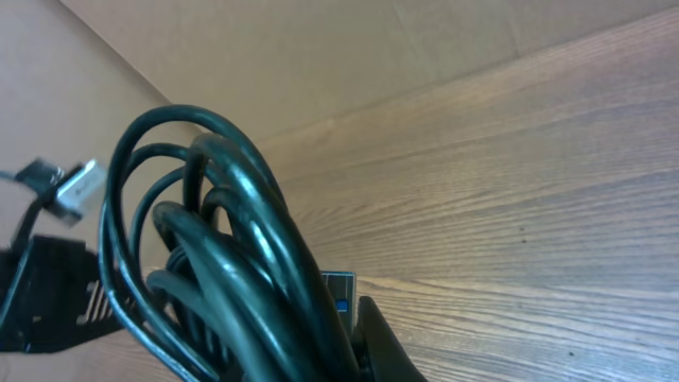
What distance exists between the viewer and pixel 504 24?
19.95 inches

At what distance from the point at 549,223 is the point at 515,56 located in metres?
0.309

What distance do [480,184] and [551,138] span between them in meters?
0.098

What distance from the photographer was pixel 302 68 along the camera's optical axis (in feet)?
2.260

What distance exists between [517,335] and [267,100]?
0.672m

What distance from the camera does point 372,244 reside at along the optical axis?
18.95 inches

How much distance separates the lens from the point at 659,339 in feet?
0.849

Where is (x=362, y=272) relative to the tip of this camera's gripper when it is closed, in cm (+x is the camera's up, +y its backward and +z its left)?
(-7.7, -36.7, -3.5)

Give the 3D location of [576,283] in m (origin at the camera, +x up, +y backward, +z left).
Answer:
(-0.086, -0.310, -0.219)

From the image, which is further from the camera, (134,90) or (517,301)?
(134,90)

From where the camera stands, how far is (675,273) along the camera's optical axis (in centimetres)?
27.6

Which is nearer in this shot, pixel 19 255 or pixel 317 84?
pixel 19 255

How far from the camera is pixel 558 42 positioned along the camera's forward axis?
49.9 cm

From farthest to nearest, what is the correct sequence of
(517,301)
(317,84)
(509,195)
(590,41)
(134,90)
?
(134,90), (317,84), (590,41), (509,195), (517,301)

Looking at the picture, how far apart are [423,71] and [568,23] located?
0.712 feet

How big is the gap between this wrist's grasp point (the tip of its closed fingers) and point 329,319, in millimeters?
29

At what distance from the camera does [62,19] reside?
80.1 cm

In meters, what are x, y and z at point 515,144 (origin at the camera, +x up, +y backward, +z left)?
(0.057, -0.440, -0.230)

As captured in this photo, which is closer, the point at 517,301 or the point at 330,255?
the point at 517,301

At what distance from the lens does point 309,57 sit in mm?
664

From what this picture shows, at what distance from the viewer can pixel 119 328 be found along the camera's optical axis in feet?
0.851

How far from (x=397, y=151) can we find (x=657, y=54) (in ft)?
1.101

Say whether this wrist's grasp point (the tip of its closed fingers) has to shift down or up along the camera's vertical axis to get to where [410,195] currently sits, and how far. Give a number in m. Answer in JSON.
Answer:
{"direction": "up", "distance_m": 0.025}

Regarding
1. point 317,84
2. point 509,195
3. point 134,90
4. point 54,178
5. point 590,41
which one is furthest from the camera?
point 134,90

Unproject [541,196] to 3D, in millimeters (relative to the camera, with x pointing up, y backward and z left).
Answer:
(-9, -378, -227)

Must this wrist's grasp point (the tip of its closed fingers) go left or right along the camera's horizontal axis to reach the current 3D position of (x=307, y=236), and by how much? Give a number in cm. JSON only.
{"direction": "left", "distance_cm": 4.8}

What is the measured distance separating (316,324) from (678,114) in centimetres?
45.9
